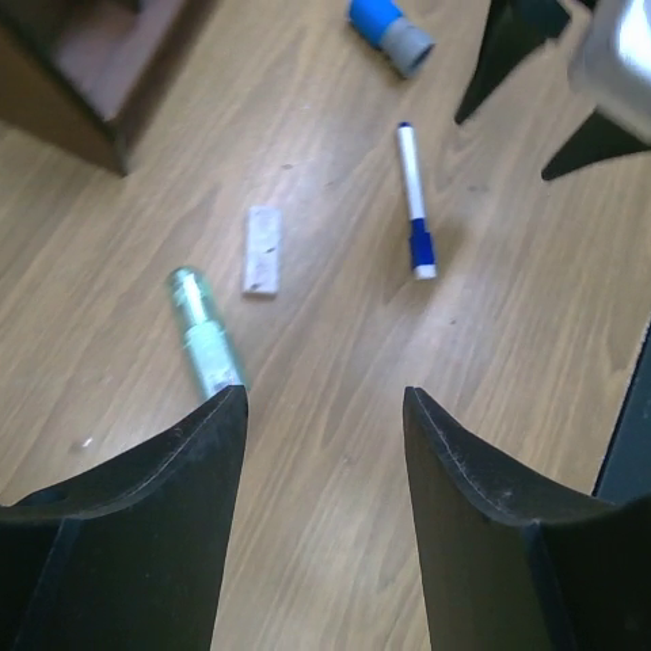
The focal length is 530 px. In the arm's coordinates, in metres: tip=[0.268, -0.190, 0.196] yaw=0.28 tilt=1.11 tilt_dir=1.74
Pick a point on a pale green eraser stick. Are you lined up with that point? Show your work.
Pale green eraser stick: at (205, 346)
Going straight down, the gripper lands at: (277, 427)
Offset right in the picture ≈ -0.043 m
Offset up in the picture ≈ 0.045 m
Picture right, in the arm's axes = (cos(yaw), sin(yaw)) = (cos(0.28), sin(0.28)) = (0.961, 0.276)
Picture up, in the arm's axes = (-sin(yaw), cos(yaw)) = (-0.276, 0.961)
Move = offset right × picture right + offset up × picture up = -0.043 × (0.961, 0.276) + 0.045 × (-0.276, 0.961) = (-0.054, 0.031) m
New position = tip + move = (0.268, -0.190) + (-0.054, 0.031) = (0.214, -0.159) m
Distance to move = √((-0.054)² + 0.031²) = 0.062 m
Lined up (within 0.02 m)? 0.062 ≥ 0.02, so no
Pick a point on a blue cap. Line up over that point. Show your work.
Blue cap: at (422, 248)
Going straight down, the gripper lands at: (277, 427)
Offset right in the picture ≈ 0.091 m
Offset up in the picture ≈ 0.115 m
Picture right, in the arm's axes = (cos(yaw), sin(yaw)) = (cos(0.28), sin(0.28)) = (0.961, 0.276)
Picture up, in the arm's axes = (-sin(yaw), cos(yaw)) = (-0.276, 0.961)
Move = offset right × picture right + offset up × picture up = 0.091 × (0.961, 0.276) + 0.115 × (-0.276, 0.961) = (0.056, 0.136) m
New position = tip + move = (0.268, -0.190) + (0.056, 0.136) = (0.324, -0.054) m
Distance to move = √(0.056² + 0.136²) = 0.147 m
Lined up already (within 0.02 m)? 0.147 ≥ 0.02, so no
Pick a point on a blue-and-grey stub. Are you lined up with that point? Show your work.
Blue-and-grey stub: at (391, 30)
Going straight down, the gripper lands at: (277, 427)
Offset right in the picture ≈ 0.068 m
Offset up in the picture ≈ 0.262 m
Picture right, in the arm's axes = (cos(yaw), sin(yaw)) = (cos(0.28), sin(0.28)) = (0.961, 0.276)
Picture up, in the arm's axes = (-sin(yaw), cos(yaw)) = (-0.276, 0.961)
Move = offset right × picture right + offset up × picture up = 0.068 × (0.961, 0.276) + 0.262 × (-0.276, 0.961) = (-0.007, 0.271) m
New position = tip + move = (0.268, -0.190) + (-0.007, 0.271) = (0.261, 0.081) m
Distance to move = √((-0.007)² + 0.271²) = 0.271 m
Lined up (within 0.02 m)? 0.271 ≥ 0.02, so no
